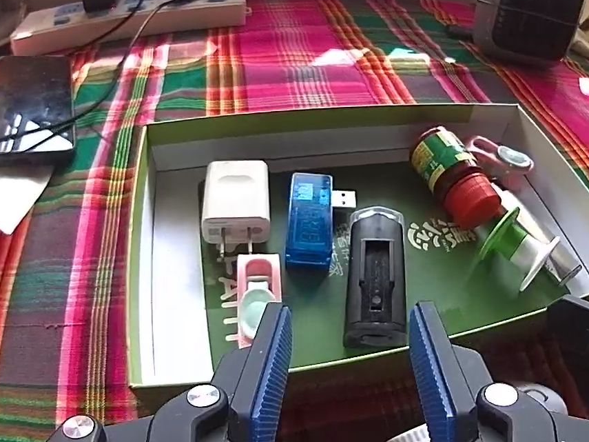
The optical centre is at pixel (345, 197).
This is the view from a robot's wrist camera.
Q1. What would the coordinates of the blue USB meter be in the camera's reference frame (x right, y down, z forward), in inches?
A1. [-0.7, -0.3, 8.5]

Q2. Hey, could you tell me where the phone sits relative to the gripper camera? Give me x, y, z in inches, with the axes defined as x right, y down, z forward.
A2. [-9.4, -3.2, 9.6]

